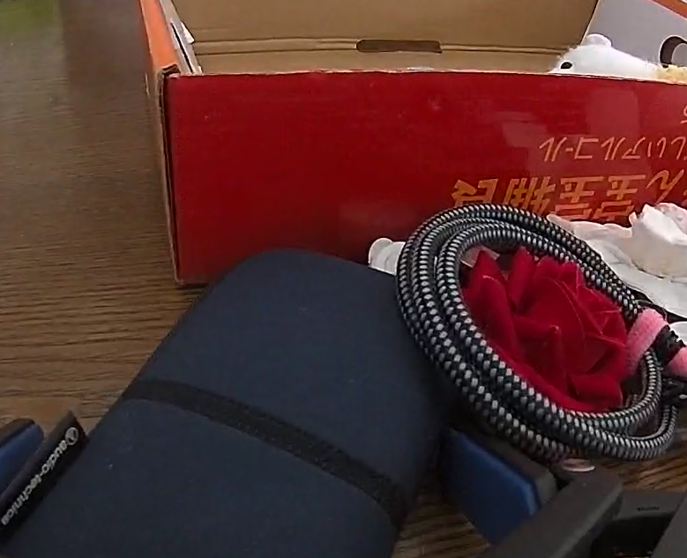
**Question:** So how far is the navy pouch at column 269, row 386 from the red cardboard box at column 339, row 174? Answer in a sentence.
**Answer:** In the real scene, the navy pouch at column 269, row 386 and the red cardboard box at column 339, row 174 are separated by 8 centimetres, point to point.

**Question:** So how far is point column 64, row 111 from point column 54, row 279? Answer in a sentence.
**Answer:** In the real scene, point column 64, row 111 and point column 54, row 279 are separated by 14 centimetres, point to point.

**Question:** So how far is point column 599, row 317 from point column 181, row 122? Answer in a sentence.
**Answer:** In the real scene, point column 599, row 317 and point column 181, row 122 are separated by 12 centimetres, point to point.

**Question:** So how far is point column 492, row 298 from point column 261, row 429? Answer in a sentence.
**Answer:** In the real scene, point column 492, row 298 and point column 261, row 429 are separated by 7 centimetres, point to point.

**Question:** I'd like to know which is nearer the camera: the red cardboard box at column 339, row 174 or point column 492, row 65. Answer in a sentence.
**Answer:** Of the red cardboard box at column 339, row 174 and point column 492, row 65, the lower depth value goes to the red cardboard box at column 339, row 174.

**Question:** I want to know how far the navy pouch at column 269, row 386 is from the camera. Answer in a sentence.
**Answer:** Relative to the camera, the navy pouch at column 269, row 386 sits at a depth of 14 centimetres.

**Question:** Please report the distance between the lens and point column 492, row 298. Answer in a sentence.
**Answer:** Point column 492, row 298 sits 16 centimetres from the camera.

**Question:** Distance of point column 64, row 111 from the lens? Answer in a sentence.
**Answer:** Looking through the camera, point column 64, row 111 is about 31 centimetres away.

